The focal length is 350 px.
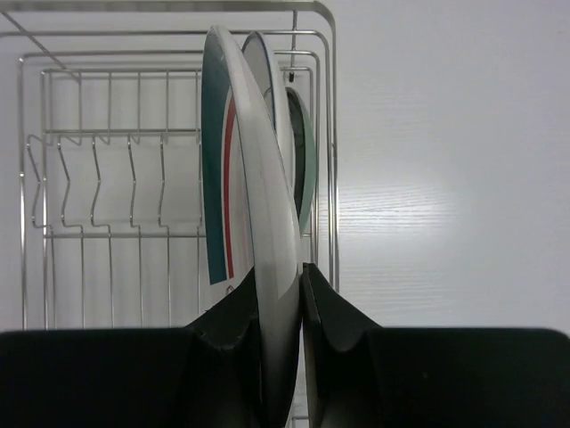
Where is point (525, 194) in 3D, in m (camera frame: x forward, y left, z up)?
(0.387, -0.262, 0.026)

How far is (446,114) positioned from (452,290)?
194mm

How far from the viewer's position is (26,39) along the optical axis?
0.38 metres

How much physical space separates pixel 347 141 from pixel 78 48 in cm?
31.2

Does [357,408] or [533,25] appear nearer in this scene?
[357,408]

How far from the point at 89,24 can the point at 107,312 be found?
316 mm

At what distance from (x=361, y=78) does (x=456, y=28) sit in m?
0.12

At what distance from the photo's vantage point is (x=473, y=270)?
386mm

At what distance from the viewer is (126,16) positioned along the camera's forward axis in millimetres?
379

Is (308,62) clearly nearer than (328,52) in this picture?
No

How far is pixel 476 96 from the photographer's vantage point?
0.39 m

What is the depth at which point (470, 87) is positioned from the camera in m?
0.39

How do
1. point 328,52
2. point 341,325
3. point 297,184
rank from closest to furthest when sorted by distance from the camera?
point 341,325 → point 297,184 → point 328,52

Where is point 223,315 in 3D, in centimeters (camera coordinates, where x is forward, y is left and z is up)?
(8.7, 1.7, -2.4)

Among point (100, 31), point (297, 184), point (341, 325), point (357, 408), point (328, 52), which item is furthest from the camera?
point (100, 31)

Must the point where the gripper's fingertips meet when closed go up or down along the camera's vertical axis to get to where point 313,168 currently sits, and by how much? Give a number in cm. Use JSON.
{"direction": "up", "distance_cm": 5.6}

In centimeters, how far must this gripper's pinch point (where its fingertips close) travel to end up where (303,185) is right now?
9.8

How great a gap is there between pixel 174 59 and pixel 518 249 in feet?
1.43

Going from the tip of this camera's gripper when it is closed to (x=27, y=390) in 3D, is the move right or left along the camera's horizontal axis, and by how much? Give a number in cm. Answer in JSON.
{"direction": "left", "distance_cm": 2.0}

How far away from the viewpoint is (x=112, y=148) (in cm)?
38.0

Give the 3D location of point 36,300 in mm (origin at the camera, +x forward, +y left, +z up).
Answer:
(381, 281, -91)

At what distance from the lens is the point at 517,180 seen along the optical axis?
0.39 m

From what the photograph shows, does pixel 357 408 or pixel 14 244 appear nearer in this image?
pixel 357 408

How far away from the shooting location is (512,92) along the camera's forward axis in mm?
386

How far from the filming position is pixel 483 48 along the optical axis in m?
0.39

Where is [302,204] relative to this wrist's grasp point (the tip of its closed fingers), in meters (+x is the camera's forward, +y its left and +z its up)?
(0.092, -0.010, 0.031)

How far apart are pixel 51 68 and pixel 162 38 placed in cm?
12.6
